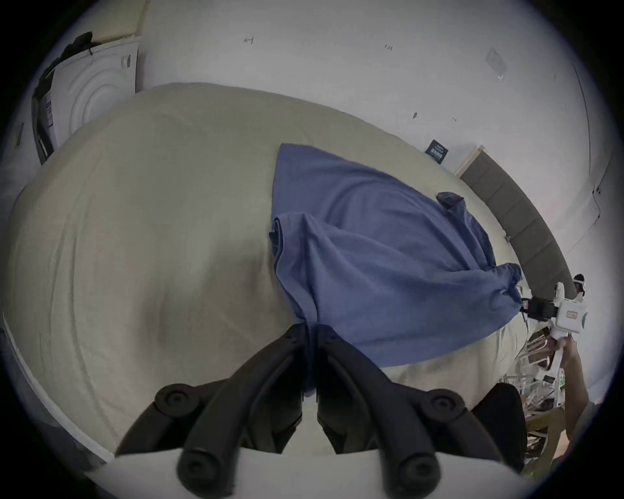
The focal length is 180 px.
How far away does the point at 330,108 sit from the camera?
0.72 m

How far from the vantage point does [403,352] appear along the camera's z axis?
0.520 ft

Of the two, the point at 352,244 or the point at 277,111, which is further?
the point at 277,111

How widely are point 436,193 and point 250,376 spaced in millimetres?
646

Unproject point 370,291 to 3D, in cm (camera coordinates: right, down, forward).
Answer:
(5.7, 4.1, 17.5)

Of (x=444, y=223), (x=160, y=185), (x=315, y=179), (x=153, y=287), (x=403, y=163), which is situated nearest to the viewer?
(x=153, y=287)

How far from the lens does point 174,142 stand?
0.22 m

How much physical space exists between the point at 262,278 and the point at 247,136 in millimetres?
280

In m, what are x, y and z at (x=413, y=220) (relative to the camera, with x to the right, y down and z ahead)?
(0.173, -0.052, 0.285)

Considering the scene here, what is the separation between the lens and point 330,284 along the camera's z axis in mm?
164

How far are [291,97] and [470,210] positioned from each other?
937 mm

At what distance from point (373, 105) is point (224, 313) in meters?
1.14

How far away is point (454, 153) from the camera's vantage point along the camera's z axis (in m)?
0.96

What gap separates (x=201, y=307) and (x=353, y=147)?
1.566ft

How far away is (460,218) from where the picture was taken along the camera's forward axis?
1.136 feet

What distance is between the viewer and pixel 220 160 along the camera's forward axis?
8.99 inches

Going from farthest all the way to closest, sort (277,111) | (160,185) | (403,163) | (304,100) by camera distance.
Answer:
(304,100) → (403,163) → (277,111) → (160,185)

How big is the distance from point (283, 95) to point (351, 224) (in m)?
0.83

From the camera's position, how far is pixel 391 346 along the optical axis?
0.16 metres

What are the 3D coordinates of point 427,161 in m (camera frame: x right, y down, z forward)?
(0.607, -0.467, 0.776)

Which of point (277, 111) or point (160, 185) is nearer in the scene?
point (160, 185)

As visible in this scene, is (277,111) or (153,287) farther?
(277,111)

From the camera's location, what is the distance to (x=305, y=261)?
0.568ft
